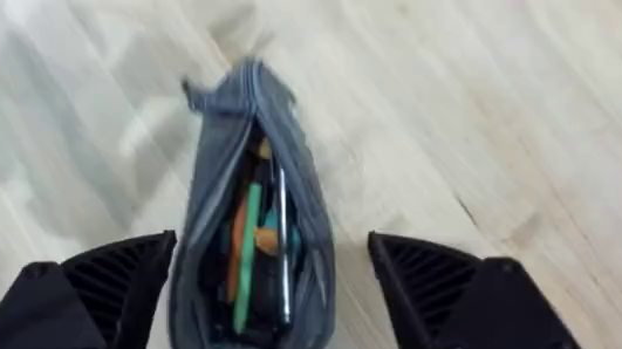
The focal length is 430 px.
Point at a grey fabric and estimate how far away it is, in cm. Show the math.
Pixel: (251, 97)
Edges: (186, 212), (328, 222)
Span in pixels = sqrt((328 - 186)^2 + (222 - 212)^2) = 142 px
Real span: about 9.6 cm
Depth = focal length * real span / span in pixels = 430 * 9.6 / 142 = 29.1 cm
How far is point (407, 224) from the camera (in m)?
0.35
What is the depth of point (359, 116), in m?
0.36
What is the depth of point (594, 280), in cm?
33.7
